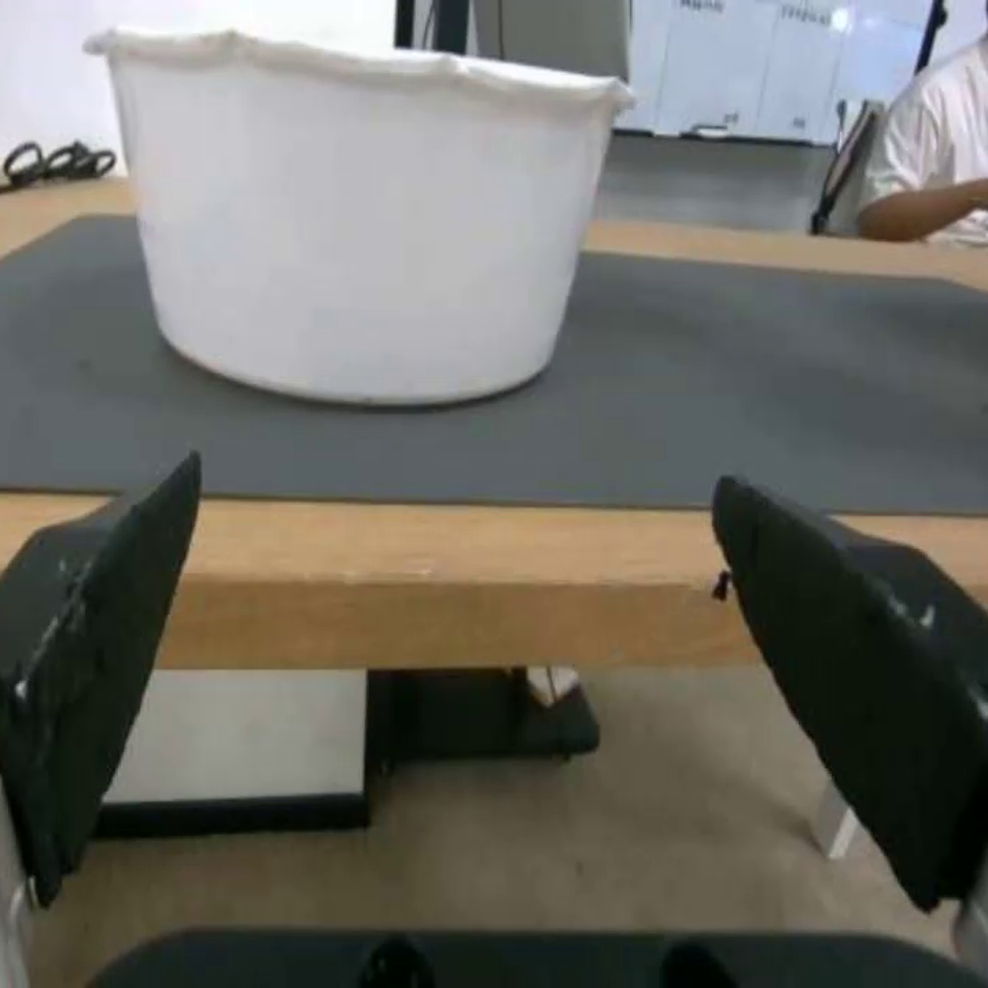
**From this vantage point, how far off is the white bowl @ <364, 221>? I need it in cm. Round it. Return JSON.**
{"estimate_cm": 24}

